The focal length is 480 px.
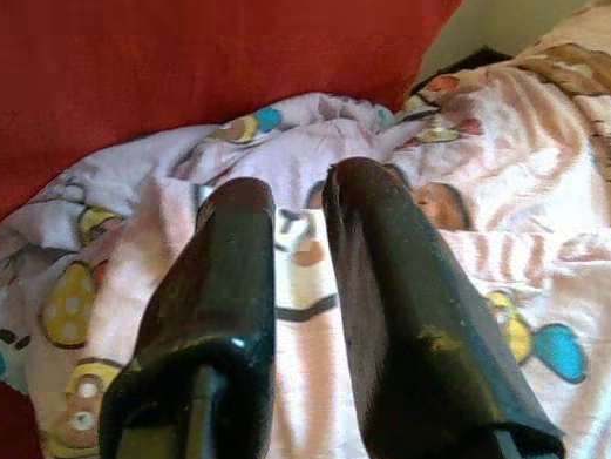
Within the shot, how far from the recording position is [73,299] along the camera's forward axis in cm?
36.8

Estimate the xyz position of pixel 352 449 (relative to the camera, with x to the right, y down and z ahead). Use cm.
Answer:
(3.1, 14.8, 31.1)

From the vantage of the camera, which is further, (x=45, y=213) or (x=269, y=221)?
(x=45, y=213)

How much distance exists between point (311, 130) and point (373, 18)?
13.9cm

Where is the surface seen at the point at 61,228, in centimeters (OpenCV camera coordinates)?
(-22.0, -0.1, 41.0)

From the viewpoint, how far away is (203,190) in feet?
1.201

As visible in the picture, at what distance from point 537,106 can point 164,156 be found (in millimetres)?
505

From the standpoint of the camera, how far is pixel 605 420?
13.54 inches

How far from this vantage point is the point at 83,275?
0.371 metres

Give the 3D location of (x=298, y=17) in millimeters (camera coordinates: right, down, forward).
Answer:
(-8, -202, 445)

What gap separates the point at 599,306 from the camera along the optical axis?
0.388m

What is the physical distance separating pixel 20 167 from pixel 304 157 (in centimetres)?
26.8

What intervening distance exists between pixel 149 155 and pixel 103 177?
2.04 inches

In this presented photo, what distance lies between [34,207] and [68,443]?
0.726 feet

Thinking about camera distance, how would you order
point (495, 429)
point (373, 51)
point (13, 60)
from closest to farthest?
1. point (495, 429)
2. point (13, 60)
3. point (373, 51)

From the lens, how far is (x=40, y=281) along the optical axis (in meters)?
0.407

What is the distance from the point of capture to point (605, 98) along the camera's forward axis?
65.8cm

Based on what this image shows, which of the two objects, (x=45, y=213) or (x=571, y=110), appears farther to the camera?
(x=571, y=110)

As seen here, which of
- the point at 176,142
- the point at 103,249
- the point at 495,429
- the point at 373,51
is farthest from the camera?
the point at 373,51

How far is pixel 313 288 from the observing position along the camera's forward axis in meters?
0.356

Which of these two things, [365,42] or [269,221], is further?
[365,42]

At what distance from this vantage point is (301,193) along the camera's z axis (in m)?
0.461
